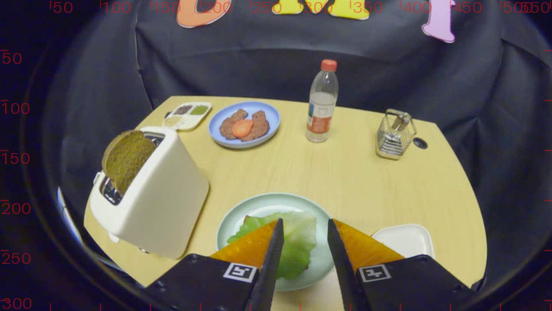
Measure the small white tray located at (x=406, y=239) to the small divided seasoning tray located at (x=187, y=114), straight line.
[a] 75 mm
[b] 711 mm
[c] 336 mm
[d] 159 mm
[b]
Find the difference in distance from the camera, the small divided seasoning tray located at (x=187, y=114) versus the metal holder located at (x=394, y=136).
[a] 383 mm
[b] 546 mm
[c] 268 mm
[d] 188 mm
[d]
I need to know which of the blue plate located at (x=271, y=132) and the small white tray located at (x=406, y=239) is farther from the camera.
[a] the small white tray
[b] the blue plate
[b]
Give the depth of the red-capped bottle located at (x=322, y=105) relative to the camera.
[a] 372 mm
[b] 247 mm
[a]
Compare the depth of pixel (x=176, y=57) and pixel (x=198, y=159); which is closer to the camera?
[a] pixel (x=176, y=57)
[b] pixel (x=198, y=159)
[b]
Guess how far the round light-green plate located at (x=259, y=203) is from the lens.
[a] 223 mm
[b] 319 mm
[b]
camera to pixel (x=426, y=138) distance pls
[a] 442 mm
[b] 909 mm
[a]
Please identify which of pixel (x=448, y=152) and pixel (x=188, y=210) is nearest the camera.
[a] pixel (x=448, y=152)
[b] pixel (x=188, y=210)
[b]
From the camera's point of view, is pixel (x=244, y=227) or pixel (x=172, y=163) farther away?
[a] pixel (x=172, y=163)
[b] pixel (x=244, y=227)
[b]
